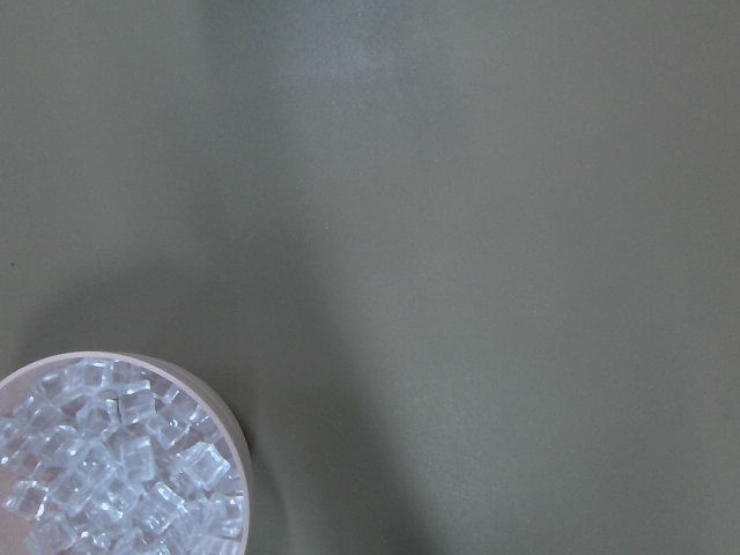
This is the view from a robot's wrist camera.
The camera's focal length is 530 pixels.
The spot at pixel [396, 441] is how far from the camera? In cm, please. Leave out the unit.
42.2

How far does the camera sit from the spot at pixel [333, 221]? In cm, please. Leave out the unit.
41.7

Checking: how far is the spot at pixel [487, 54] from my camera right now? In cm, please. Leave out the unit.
40.6

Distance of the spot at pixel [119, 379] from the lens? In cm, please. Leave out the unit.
36.5

